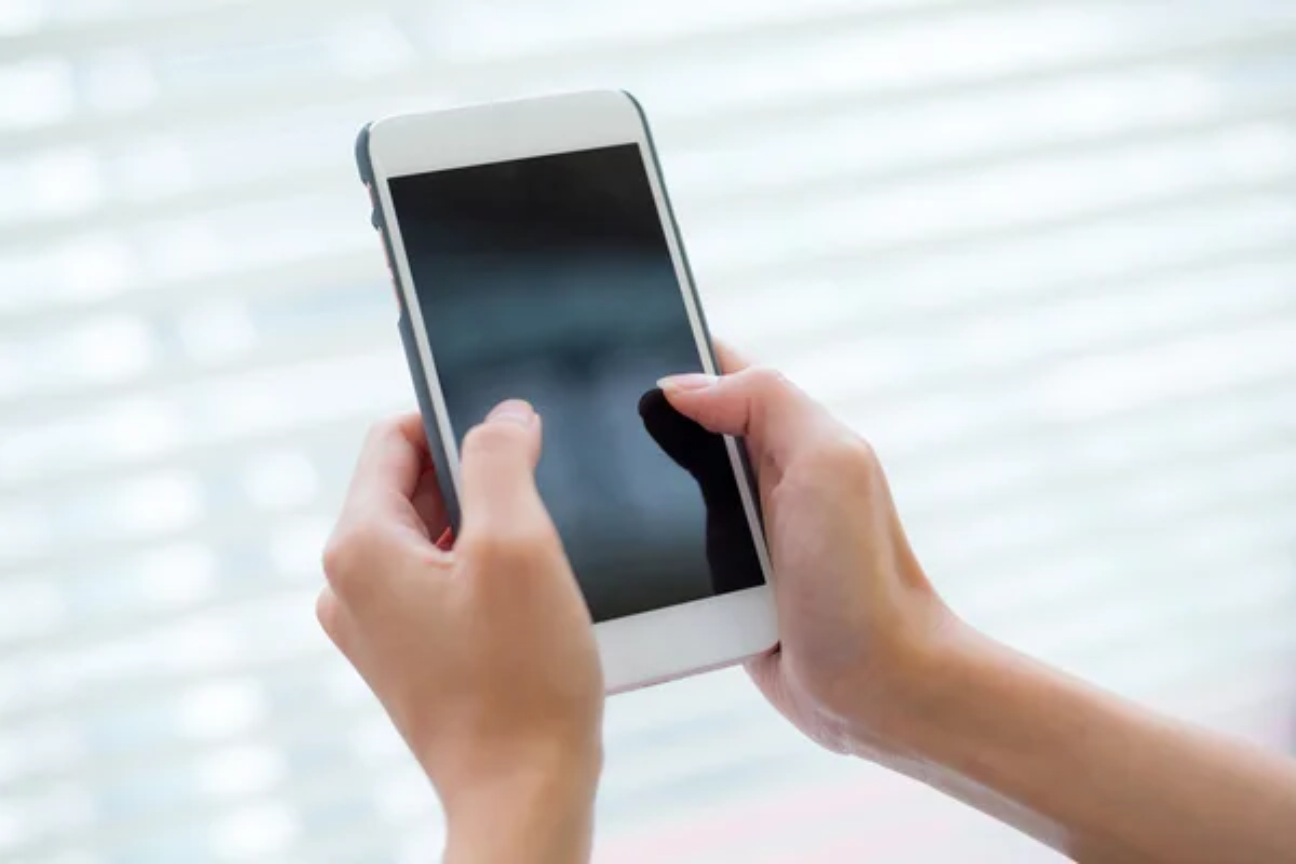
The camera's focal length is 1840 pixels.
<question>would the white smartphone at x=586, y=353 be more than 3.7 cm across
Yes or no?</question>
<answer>Yes.</answer>
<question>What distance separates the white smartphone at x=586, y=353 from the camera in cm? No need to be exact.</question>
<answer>42 cm.</answer>
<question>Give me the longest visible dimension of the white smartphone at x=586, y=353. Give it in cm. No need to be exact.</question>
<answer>14 cm.</answer>
